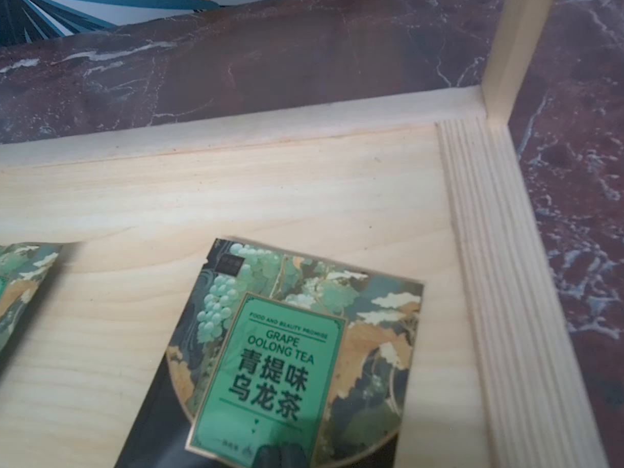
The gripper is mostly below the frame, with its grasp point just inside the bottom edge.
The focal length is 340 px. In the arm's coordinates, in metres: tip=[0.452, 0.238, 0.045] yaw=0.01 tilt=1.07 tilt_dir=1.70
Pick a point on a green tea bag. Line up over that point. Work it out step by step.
Green tea bag: at (289, 368)
Going straight down, the gripper lands at: (285, 465)
Gap right in the picture ≈ 0.002 m
Gap up in the picture ≈ 0.025 m
Picture right, in the arm's axes = (cos(yaw), sin(yaw)) = (cos(0.01), sin(0.01)) = (1.000, 0.010)
Picture up, in the arm's axes = (-sin(yaw), cos(yaw)) = (-0.010, 1.000)
Move = gap right × picture right + gap up × picture up = 0.002 × (1.000, 0.010) + 0.025 × (-0.010, 1.000) = (0.002, 0.025) m
Target = tip + move = (0.452, 0.238) + (0.002, 0.025) = (0.454, 0.263) m
Length of the move = √(0.002² + 0.025²) = 0.025 m
Lined up before moving (within 0.02 m)? 0.025 ≥ 0.02, so no
